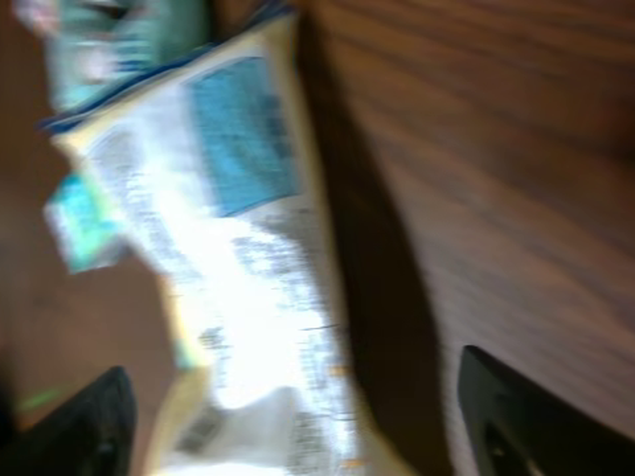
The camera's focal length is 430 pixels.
Q1. In terms of distance from the camera, does the spot at (343, 261) exceed the spot at (270, 236)? (yes/no)
A1. Yes.

Q2. Estimate the real-world distance between the spot at (578, 101) and the spot at (343, 261).
A2. 0.102 m.

Q3. What's the distance to the spot at (269, 146) from the camera position?
A3. 0.162 m.

Q4. How far does the spot at (270, 236) sit from the spot at (172, 189)?
A4. 0.049 m.

Q5. Next: the spot at (172, 189) or the spot at (615, 233), which is closer to the camera?
A5. The spot at (615, 233).

Q6. How far does the camera sit from the spot at (578, 101)?
A6. 0.141 m.

